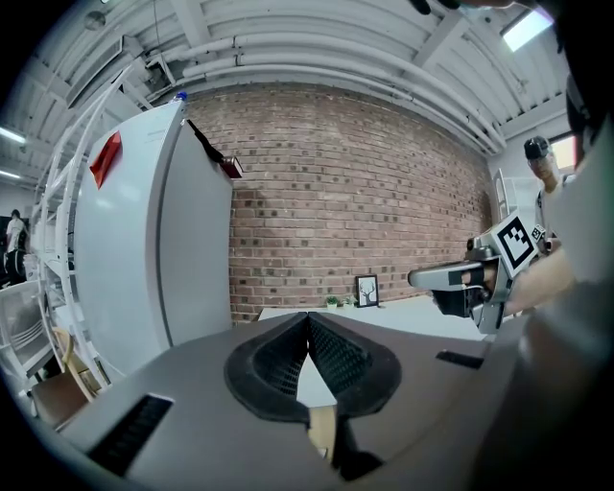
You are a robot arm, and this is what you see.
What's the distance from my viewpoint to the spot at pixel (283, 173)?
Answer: 85.6cm.
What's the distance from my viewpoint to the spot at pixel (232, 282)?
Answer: 82.2cm.
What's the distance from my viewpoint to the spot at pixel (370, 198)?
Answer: 92.3cm.
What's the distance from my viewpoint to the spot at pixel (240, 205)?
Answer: 82.6cm.
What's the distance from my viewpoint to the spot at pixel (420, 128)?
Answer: 101.7cm.
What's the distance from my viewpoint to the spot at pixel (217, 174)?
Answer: 54.8cm.
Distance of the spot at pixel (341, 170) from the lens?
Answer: 89.9cm.
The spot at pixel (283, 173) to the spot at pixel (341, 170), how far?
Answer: 38.1cm.
